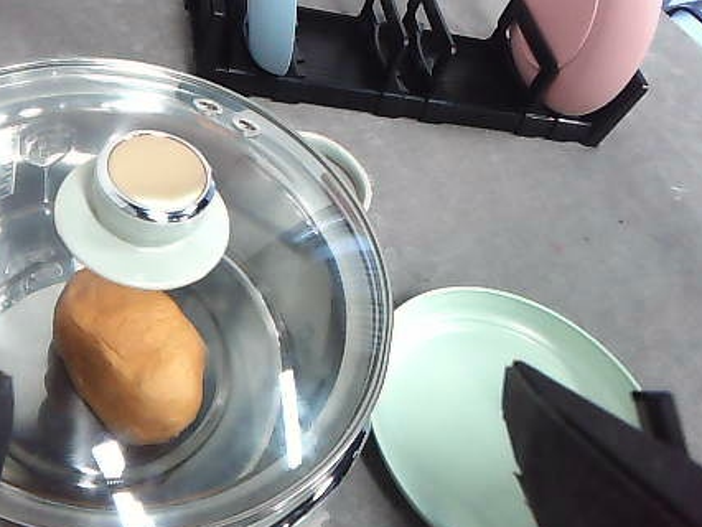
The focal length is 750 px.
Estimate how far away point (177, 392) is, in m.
0.347
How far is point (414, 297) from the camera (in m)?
0.553
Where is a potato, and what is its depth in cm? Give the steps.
Pixel: (134, 354)
Opposite edges: (72, 279), (188, 424)
Size in pixels = √((188 − 72)² + (424 − 279)²) = 186 px
Physical size ≈ 8.9 cm
Distance from the camera = focal length × physical size ÷ size in pixels = 750 × 8.9 ÷ 186 = 35.9 cm
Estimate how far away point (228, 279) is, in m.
0.450
